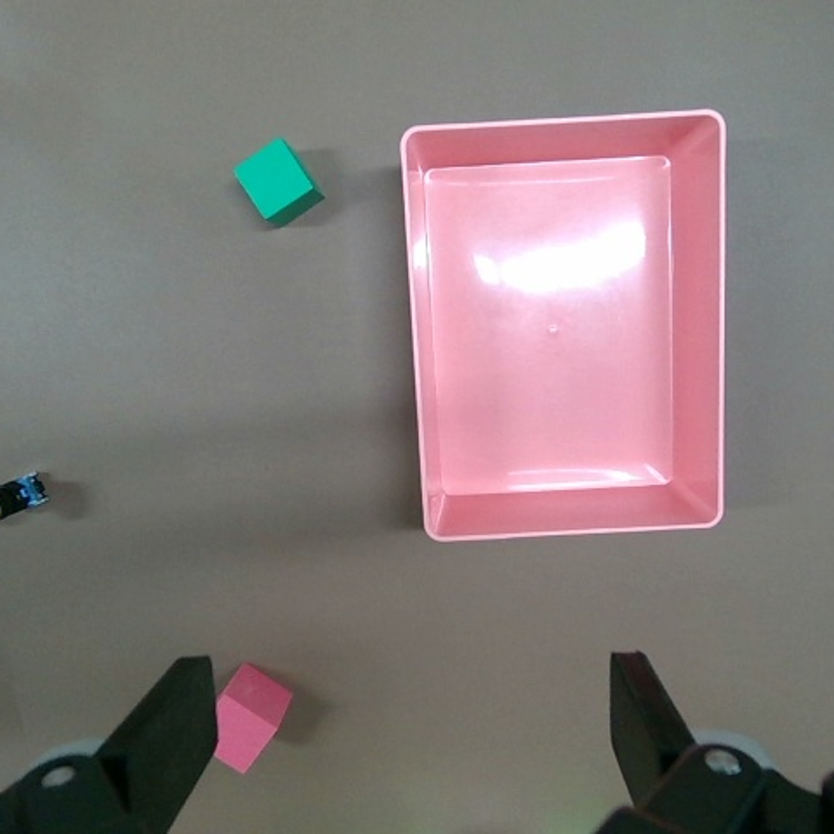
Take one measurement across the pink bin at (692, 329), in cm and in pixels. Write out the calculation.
Real size ≈ 32.6 cm
Opposite edges: (561, 120), (583, 531)
Apparent size = √((583 − 561)² + (531 − 120)²) = 412 px
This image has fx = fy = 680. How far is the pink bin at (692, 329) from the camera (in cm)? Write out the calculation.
Distance = focal length × real size ÷ apparent size = 680 × 32.6 ÷ 412 = 53.8 cm
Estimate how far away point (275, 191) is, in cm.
54.8
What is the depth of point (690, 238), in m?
0.564
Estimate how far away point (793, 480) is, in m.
0.632
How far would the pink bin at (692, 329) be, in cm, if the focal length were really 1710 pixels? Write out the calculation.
Distance = focal length × real size ÷ apparent size = 1710 × 32.6 ÷ 412 = 135.3 cm
